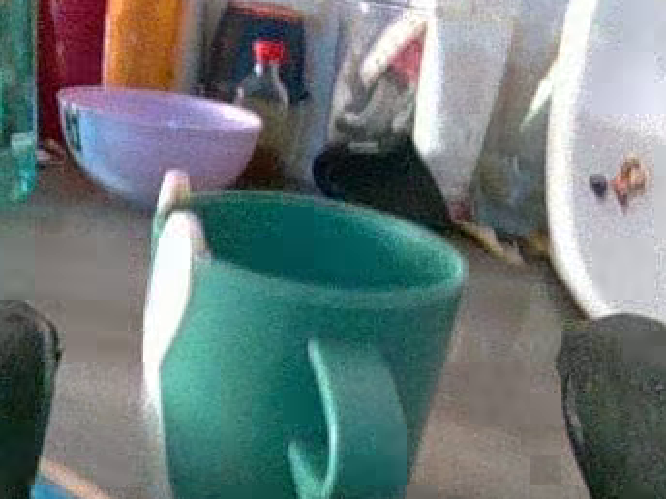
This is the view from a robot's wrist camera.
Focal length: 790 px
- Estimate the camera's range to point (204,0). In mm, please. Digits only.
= 600
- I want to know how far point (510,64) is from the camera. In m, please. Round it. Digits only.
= 0.57
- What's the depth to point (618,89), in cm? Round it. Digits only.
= 41
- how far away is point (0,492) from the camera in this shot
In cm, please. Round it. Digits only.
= 7
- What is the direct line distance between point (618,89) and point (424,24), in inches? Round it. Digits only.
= 8
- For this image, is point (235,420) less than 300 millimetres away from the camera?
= Yes.
